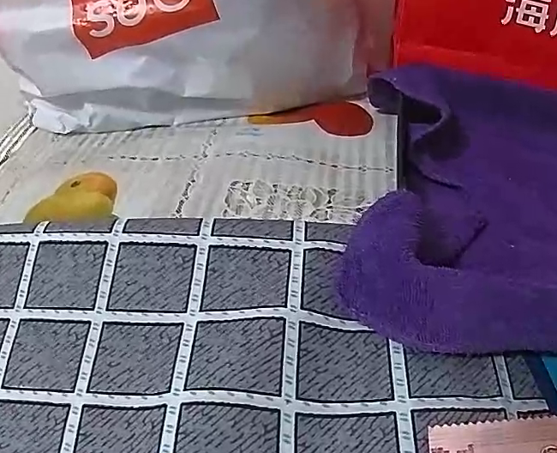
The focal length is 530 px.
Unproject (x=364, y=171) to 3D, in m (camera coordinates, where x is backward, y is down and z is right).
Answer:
(-0.302, -0.033, 0.048)

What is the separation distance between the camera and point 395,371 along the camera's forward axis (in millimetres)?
191

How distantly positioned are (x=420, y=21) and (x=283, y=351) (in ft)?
0.793

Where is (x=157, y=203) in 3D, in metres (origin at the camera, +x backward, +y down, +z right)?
(-0.284, -0.014, -0.066)

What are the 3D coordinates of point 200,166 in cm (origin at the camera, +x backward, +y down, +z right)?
(-31.0, -3.7, -4.6)

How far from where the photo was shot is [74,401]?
0.188 metres

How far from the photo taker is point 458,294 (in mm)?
178

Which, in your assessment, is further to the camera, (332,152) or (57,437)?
(332,152)

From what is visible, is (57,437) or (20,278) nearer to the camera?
(57,437)

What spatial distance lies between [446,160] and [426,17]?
105 mm

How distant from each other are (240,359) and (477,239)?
13.0 cm

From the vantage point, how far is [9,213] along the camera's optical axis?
28.9 centimetres

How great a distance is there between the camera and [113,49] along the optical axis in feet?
1.016

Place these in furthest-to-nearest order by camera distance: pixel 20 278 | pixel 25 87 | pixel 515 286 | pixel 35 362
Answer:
pixel 25 87 → pixel 20 278 → pixel 35 362 → pixel 515 286

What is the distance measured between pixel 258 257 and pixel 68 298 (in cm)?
8.8

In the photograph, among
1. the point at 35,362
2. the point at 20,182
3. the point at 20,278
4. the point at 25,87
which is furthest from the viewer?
the point at 25,87

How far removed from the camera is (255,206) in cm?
27.8

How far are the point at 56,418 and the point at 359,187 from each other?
19.2 centimetres

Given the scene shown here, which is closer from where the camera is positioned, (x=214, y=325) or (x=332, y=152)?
(x=214, y=325)

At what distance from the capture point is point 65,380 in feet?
0.639

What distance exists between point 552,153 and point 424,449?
238 mm

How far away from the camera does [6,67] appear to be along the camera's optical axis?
0.496 metres

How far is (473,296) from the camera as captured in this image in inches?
6.98
